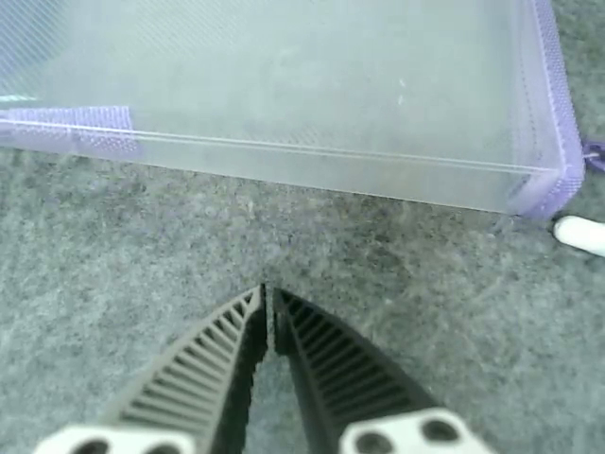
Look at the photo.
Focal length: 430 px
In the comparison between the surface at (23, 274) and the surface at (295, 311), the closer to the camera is the surface at (295, 311).
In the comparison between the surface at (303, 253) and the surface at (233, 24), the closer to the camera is the surface at (303, 253).
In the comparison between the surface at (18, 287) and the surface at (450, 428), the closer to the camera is the surface at (450, 428).
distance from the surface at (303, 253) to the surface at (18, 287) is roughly 100 mm
